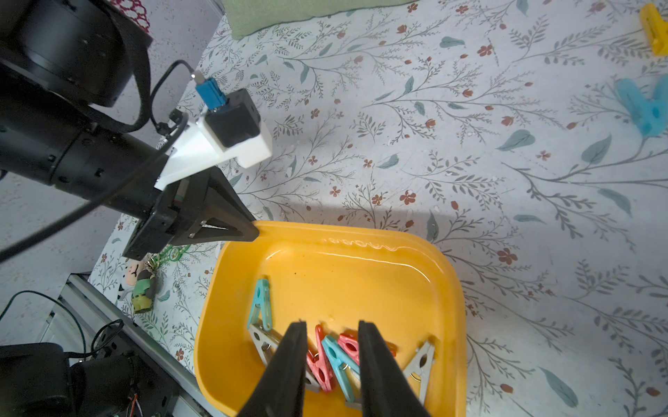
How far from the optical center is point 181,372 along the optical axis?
0.314 metres

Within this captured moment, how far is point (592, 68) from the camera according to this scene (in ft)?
0.783

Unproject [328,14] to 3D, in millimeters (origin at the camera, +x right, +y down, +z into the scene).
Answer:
(-5, -328, 432)

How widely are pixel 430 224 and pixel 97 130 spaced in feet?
0.970

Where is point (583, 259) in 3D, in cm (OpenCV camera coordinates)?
(21.3, 4.4, 19.6)

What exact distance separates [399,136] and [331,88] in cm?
14.7

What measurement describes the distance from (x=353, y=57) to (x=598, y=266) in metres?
0.375

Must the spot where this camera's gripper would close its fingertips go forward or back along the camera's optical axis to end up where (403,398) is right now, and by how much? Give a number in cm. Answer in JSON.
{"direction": "back", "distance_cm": 3.5}

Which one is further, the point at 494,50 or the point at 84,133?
the point at 494,50

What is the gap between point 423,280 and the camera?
9.30 inches

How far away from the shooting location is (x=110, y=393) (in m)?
0.297

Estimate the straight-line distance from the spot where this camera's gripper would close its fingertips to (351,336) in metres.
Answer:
0.170

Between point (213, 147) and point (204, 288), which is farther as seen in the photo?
point (204, 288)

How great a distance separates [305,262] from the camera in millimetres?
292

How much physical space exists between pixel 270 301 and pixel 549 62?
16.24 inches

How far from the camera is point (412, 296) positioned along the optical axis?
234 mm

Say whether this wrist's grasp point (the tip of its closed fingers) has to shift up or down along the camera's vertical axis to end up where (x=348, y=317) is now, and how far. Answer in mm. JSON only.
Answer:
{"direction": "down", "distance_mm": 63}

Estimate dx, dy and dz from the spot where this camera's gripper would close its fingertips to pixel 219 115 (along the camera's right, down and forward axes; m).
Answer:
(-0.076, -0.106, 0.062)

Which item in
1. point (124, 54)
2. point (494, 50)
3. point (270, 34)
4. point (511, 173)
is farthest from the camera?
point (270, 34)

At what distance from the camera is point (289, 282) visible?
29.2cm

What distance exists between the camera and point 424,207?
26.0cm

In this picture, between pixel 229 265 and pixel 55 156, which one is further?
pixel 229 265

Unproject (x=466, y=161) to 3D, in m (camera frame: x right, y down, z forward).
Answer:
(0.150, -0.044, 0.258)

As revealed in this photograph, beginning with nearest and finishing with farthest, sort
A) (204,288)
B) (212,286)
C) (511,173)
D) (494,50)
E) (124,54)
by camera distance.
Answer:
1. (124,54)
2. (511,173)
3. (212,286)
4. (494,50)
5. (204,288)

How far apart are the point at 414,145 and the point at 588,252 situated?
18.1cm

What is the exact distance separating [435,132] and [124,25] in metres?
0.292

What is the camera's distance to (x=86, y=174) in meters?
0.166
